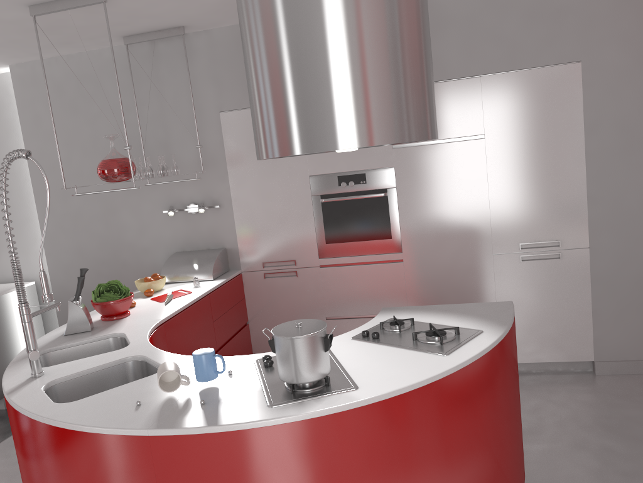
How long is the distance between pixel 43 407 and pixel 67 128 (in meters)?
2.86

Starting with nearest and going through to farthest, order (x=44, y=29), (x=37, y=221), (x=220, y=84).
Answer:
(x=44, y=29)
(x=220, y=84)
(x=37, y=221)

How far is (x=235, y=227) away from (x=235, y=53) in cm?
123

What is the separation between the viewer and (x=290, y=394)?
182cm

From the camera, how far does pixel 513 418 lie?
2283 millimetres

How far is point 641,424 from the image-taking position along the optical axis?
3051mm

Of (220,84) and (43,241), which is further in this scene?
(220,84)

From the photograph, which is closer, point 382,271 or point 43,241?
point 43,241

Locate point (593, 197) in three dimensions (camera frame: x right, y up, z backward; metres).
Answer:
(1.73, 0.28, -3.55)

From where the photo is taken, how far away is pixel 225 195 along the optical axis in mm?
4074

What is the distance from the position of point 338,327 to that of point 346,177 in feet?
3.56

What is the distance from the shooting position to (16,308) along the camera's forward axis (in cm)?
449

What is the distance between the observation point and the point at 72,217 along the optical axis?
4372 mm

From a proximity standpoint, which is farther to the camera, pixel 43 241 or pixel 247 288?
pixel 247 288

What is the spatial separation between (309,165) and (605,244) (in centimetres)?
201

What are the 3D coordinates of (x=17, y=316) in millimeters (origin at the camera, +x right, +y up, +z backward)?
(-2457, -601, -4497)

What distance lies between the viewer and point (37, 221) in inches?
185

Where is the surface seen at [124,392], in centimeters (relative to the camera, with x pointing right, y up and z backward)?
(-71, -55, -202)

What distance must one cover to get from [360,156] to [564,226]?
1.41m

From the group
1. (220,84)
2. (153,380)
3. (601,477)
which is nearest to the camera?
(153,380)

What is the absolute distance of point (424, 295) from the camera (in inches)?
153

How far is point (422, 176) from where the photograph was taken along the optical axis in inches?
148

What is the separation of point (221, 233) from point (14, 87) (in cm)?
198
